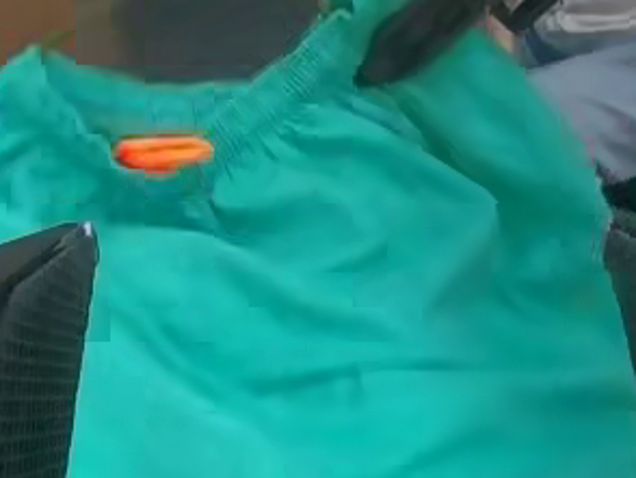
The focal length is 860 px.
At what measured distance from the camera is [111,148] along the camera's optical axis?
15.24 inches

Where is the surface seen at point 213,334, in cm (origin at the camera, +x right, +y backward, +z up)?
(-4.4, -36.0, -3.9)

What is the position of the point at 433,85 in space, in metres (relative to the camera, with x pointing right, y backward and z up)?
(0.052, -0.380, 0.069)

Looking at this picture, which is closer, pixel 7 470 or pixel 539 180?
pixel 7 470

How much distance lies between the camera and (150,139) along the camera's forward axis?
0.388 meters

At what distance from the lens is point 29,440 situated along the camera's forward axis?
0.080m

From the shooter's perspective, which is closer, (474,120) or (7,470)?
(7,470)

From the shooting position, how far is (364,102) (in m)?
0.389

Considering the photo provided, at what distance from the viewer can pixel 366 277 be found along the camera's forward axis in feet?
1.240

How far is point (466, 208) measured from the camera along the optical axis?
1.250ft

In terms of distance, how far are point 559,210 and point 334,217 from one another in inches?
3.83

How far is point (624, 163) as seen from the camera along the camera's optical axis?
1.018 metres

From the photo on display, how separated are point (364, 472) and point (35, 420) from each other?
25.3 cm

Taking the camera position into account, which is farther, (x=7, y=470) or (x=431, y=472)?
(x=431, y=472)

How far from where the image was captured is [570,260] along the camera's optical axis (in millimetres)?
369

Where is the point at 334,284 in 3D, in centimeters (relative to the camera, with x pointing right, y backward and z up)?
(0.7, -37.6, -1.9)

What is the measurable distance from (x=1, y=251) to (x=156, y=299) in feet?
0.909

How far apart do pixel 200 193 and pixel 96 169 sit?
0.160ft

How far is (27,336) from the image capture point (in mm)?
80

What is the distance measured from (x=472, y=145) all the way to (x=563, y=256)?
0.061 metres

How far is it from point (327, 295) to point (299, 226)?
1.42 inches
